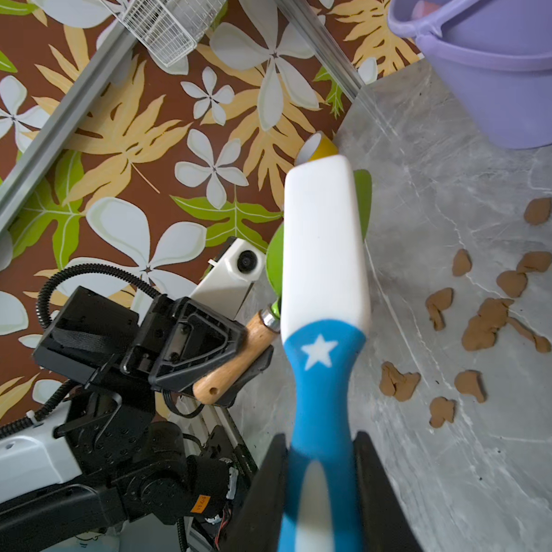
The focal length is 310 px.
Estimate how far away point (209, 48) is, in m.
0.600
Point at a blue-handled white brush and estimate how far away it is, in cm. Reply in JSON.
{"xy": [325, 305], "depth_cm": 11.3}
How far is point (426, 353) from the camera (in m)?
0.314
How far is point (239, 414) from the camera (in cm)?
50.0
